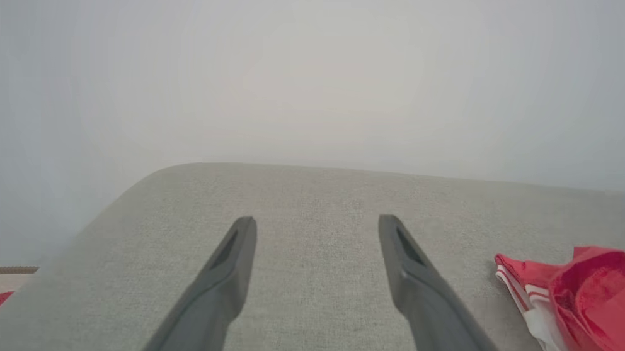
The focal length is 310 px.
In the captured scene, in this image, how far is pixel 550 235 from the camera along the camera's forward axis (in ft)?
1.030

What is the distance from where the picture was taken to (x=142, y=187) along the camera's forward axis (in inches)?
17.23

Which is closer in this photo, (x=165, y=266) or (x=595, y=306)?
(x=595, y=306)

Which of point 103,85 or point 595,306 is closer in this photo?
point 595,306

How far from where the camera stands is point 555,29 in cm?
53.5

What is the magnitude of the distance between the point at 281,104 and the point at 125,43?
31.1cm

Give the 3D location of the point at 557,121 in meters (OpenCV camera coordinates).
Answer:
(0.514, -0.114, 0.620)

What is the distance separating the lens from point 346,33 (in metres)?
0.556

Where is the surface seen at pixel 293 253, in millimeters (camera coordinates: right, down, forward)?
(-18, 76, 301)

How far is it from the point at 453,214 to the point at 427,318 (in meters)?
0.322

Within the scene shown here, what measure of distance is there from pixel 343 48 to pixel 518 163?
465 millimetres

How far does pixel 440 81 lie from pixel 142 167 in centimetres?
67.3

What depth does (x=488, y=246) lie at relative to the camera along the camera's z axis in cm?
30.4

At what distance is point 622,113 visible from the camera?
23.90 inches

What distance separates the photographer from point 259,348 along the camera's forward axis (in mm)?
222

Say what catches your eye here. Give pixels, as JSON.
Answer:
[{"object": "garment", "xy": [619, 307]}]

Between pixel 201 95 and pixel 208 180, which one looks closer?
pixel 208 180

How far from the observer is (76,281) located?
276mm
